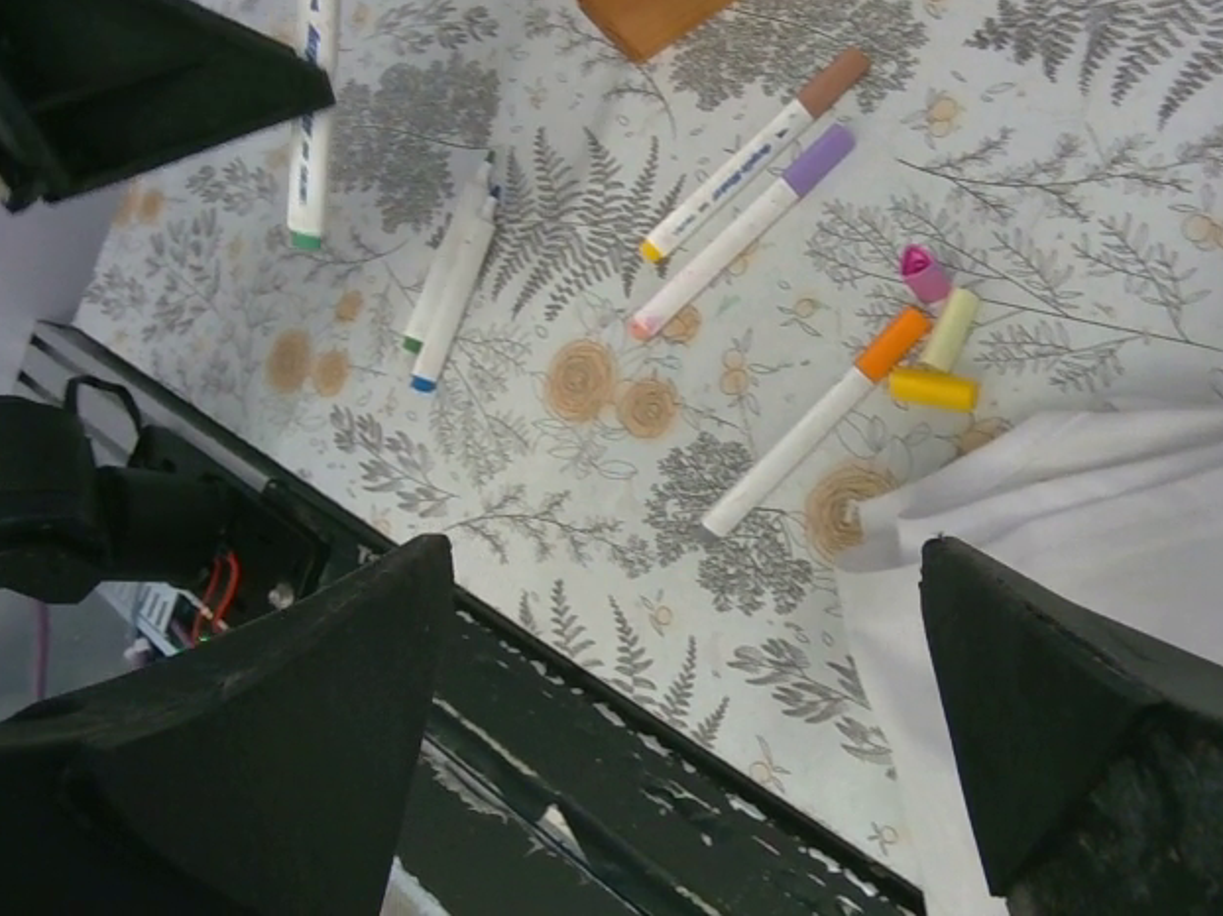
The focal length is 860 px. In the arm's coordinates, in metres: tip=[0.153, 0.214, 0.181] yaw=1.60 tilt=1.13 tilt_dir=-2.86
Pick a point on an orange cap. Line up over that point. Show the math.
Orange cap: at (905, 331)
Where the gripper would land: (898, 579)
Offset right in the picture ≈ -0.001 m
Offset up in the picture ≈ 0.092 m
Picture right, in the arm's axes = (cos(yaw), sin(yaw)) = (cos(1.60), sin(1.60)) = (-0.029, 1.000)
Picture up, in the arm's axes = (-sin(yaw), cos(yaw)) = (-1.000, -0.029)
Move = offset right * picture right + offset up * picture up = -0.001 * (-0.029, 1.000) + 0.092 * (-1.000, -0.029) = (-0.092, -0.004) m
Target = tip + move = (0.153, 0.214) + (-0.092, -0.004) = (0.061, 0.210) m
Distance to move = sqrt((-0.092)^2 + (-0.004)^2) = 0.092 m
Lined up before the move (within 0.02 m)? 0.092 >= 0.02, so no
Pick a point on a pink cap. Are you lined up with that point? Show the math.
Pink cap: at (923, 272)
Where the gripper would land: (898, 579)
Offset right in the picture ≈ 0.010 m
Offset up in the picture ≈ 0.107 m
Picture right, in the arm's axes = (cos(yaw), sin(yaw)) = (cos(1.60), sin(1.60)) = (-0.029, 1.000)
Picture up, in the arm's axes = (-sin(yaw), cos(yaw)) = (-1.000, -0.029)
Move = offset right * picture right + offset up * picture up = 0.010 * (-0.029, 1.000) + 0.107 * (-1.000, -0.029) = (-0.107, 0.007) m
Target = tip + move = (0.153, 0.214) + (-0.107, 0.007) = (0.046, 0.221) m
Distance to move = sqrt((-0.107)^2 + 0.007^2) = 0.107 m
Lined up (within 0.02 m)? 0.107 >= 0.02, so no
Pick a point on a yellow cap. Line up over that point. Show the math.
Yellow cap: at (923, 386)
Where the gripper would land: (898, 579)
Offset right in the picture ≈ 0.004 m
Offset up in the picture ≈ 0.070 m
Picture right, in the arm's axes = (cos(yaw), sin(yaw)) = (cos(1.60), sin(1.60)) = (-0.029, 1.000)
Picture up, in the arm's axes = (-sin(yaw), cos(yaw)) = (-1.000, -0.029)
Move = offset right * picture right + offset up * picture up = 0.004 * (-0.029, 1.000) + 0.070 * (-1.000, -0.029) = (-0.070, 0.002) m
Target = tip + move = (0.153, 0.214) + (-0.070, 0.002) = (0.083, 0.216) m
Distance to move = sqrt((-0.070)^2 + 0.002^2) = 0.070 m
Lined up before the move (within 0.02 m)? 0.070 >= 0.02, so no
